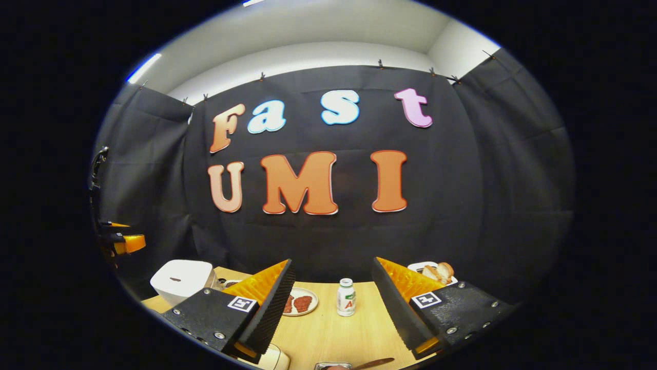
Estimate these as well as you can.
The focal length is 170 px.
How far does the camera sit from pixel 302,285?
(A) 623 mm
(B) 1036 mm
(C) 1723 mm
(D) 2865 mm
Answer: (A)
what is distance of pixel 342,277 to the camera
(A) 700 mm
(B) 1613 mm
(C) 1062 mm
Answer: (A)
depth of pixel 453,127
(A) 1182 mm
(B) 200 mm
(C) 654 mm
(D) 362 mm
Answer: (C)
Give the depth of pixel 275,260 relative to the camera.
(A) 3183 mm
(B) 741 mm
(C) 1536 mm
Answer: (B)
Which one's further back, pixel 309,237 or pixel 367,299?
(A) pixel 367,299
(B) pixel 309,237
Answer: (B)
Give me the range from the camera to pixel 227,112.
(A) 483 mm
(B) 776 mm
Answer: (B)
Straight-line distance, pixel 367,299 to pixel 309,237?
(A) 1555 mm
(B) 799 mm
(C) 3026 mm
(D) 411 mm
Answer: (D)
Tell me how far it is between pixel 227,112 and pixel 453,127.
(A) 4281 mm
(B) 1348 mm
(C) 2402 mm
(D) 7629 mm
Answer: (B)
